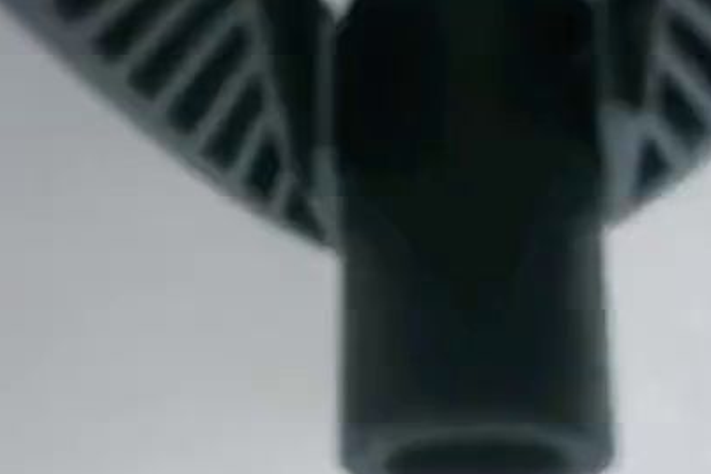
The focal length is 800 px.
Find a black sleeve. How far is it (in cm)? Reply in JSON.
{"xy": [474, 296], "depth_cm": 7.7}
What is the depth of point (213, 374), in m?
0.179
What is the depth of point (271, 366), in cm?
18.1
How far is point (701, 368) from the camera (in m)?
0.192
